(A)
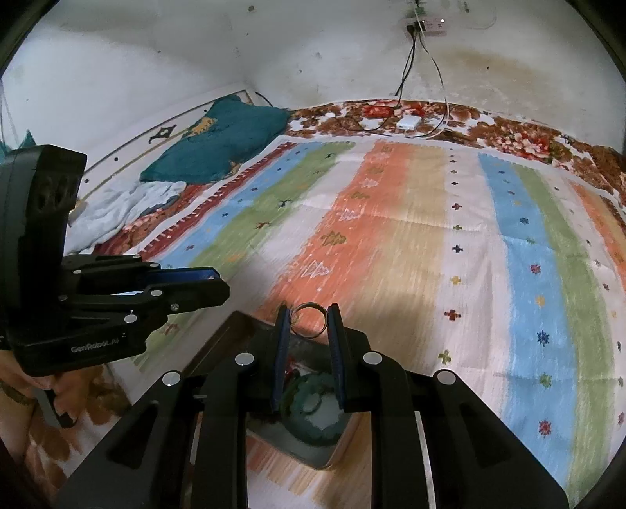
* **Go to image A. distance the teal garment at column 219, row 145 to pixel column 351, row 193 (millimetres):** 537
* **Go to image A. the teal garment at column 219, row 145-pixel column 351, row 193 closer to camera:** pixel column 351, row 193
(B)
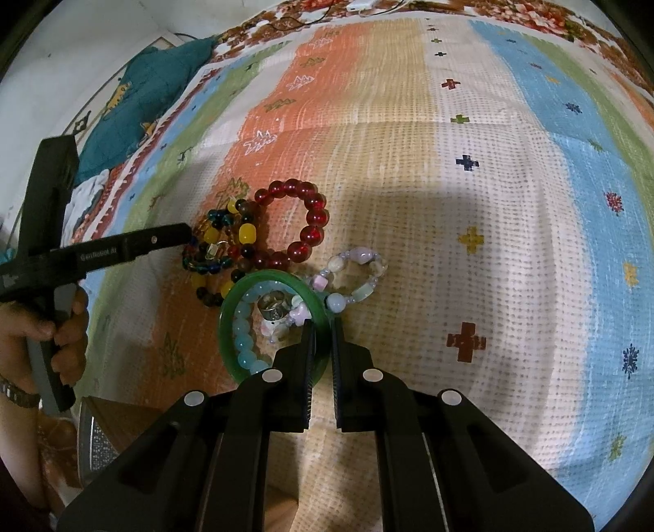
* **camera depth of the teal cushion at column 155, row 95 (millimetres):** 443
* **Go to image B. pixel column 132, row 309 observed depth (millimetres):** 197
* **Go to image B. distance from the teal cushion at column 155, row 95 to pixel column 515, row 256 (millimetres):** 812
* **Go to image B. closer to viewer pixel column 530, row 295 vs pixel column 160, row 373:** pixel column 530, row 295
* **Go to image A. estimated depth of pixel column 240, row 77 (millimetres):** 1021
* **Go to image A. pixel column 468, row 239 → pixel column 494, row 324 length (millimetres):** 151
